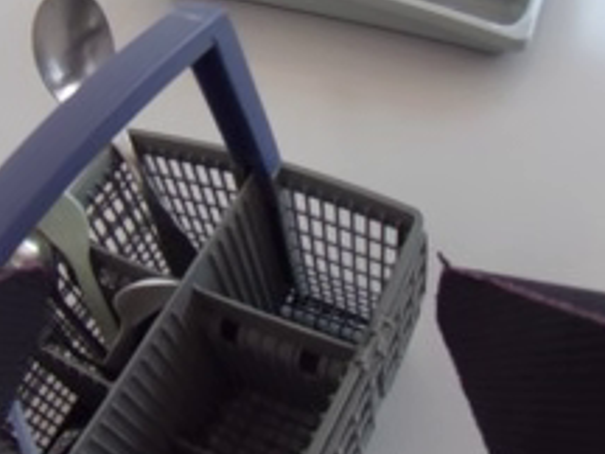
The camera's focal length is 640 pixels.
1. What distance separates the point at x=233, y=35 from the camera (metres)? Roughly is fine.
0.20
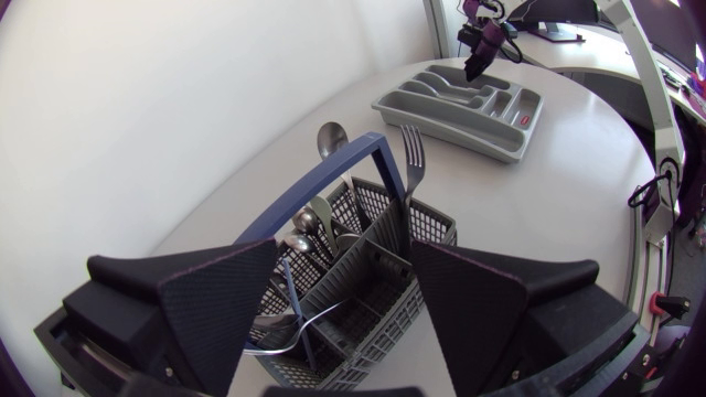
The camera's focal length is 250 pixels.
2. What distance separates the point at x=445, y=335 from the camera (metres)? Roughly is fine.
0.08
